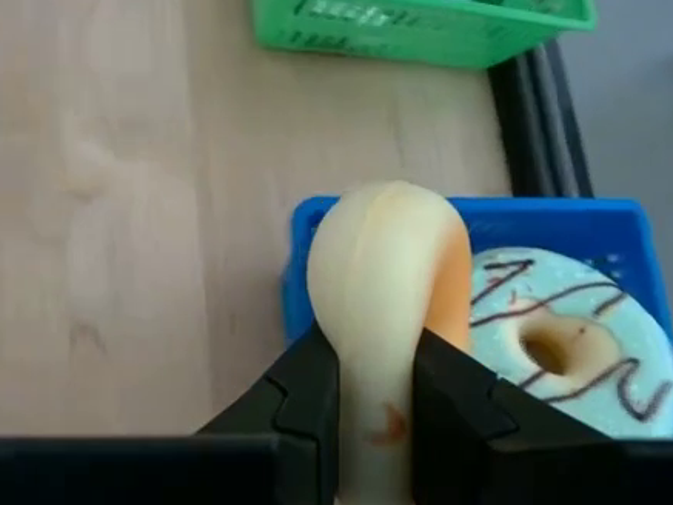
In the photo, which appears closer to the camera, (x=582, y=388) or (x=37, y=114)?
(x=582, y=388)

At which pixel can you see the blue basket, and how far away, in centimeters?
(627, 224), 20.5 centimeters

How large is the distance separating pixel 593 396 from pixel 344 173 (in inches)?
5.12

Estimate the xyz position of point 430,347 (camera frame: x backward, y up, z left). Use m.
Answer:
(-0.088, -0.017, -0.016)

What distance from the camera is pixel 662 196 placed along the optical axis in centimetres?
164.7

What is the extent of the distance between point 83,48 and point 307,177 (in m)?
0.101

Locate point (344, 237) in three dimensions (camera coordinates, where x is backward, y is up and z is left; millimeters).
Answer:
(-101, 3, -1)

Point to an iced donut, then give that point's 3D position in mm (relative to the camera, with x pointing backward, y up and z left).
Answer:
[573, 347], at (-157, -29, -73)

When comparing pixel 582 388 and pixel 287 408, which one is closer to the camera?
pixel 287 408

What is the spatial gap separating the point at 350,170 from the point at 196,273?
3.29 inches

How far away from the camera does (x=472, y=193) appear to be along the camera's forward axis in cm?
24.9

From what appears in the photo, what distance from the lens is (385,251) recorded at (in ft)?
0.315

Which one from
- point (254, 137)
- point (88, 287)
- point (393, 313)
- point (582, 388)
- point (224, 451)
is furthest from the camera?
point (254, 137)

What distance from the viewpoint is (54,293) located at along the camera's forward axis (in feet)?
0.541

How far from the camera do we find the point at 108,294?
0.172 meters

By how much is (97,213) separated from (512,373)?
0.489ft

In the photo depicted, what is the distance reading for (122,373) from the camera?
16.9cm

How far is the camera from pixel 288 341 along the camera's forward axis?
0.189 meters

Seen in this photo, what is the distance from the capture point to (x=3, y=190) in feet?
0.541
